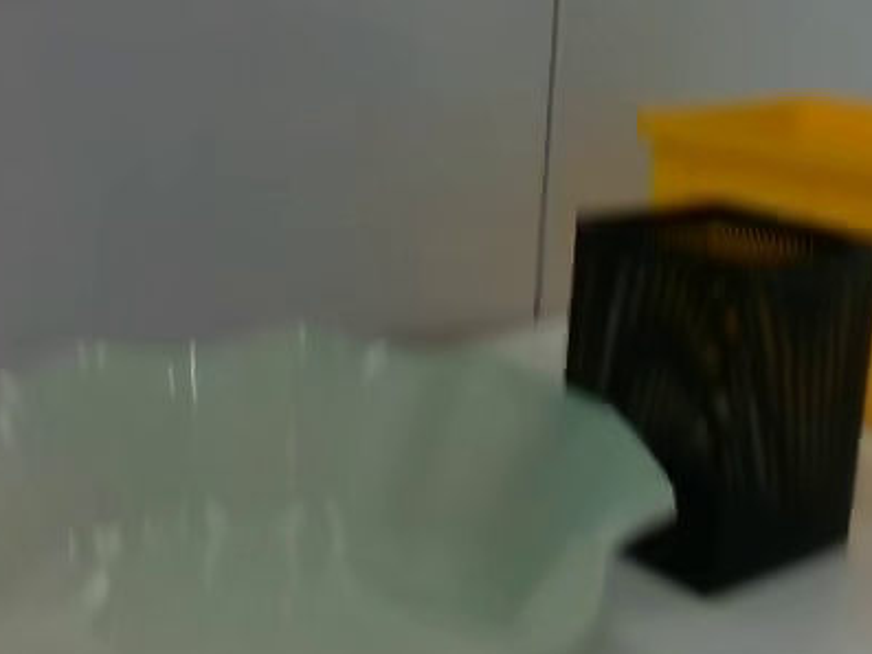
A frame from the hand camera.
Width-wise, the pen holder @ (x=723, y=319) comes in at 94 millimetres.
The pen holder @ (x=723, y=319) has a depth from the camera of 386 millimetres.
